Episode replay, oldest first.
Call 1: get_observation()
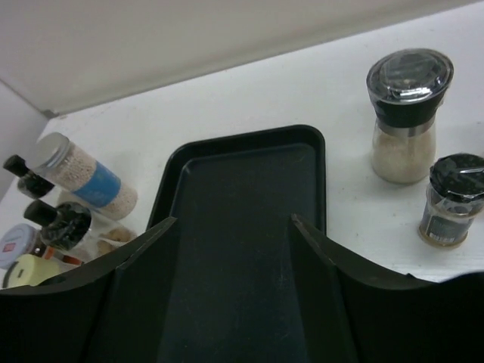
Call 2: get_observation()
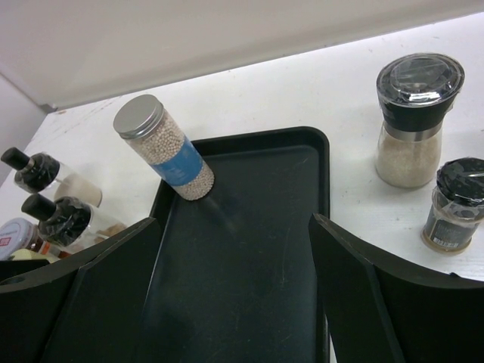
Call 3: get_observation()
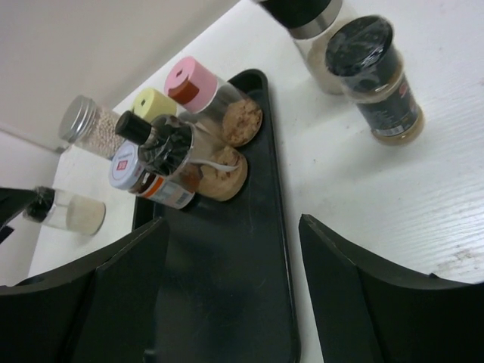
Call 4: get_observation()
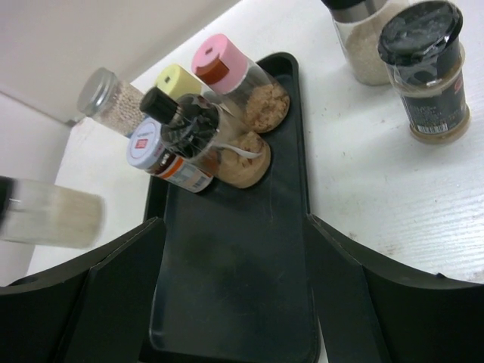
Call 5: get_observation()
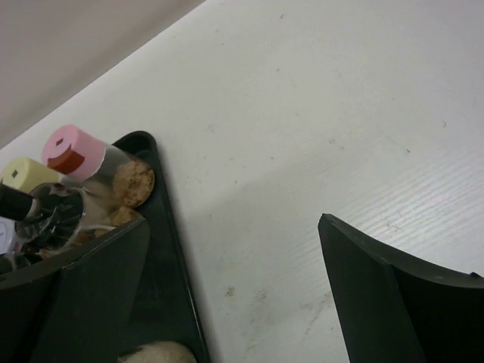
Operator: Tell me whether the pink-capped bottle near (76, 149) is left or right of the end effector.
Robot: The pink-capped bottle near (76, 149)? left.
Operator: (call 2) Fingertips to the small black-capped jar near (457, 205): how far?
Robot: 16.9 cm.
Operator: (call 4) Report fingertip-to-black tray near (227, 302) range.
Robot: That's about 18.3 cm.
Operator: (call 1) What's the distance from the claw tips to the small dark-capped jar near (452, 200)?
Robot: Around 16.5 cm, I'd say.
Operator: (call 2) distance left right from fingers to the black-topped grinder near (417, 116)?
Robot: Roughly 14.7 cm right for the black-topped grinder near (417, 116).
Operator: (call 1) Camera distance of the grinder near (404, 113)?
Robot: Maybe 24.1 cm.
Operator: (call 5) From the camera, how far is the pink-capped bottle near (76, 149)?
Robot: I'd say 27.3 cm.
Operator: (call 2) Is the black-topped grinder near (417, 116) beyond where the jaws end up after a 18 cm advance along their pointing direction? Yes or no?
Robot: No.
